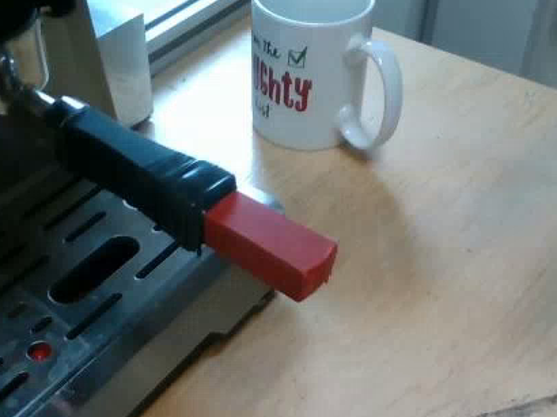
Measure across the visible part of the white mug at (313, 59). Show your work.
Real size ≈ 9.7 cm
Endpoints: (253, 59), (396, 59)
Size in pixels = 396 - 253 = 143 px
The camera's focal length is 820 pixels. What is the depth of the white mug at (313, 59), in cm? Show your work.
Depth = focal length · real size / size in pixels = 820 · 9.7 / 143 = 55.6 cm
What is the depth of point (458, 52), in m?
1.474
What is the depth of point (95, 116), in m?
0.326
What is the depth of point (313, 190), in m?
0.554
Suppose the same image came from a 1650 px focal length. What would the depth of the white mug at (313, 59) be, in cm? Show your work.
Depth = focal length · real size / size in pixels = 1650 · 9.7 / 143 = 111.9 cm
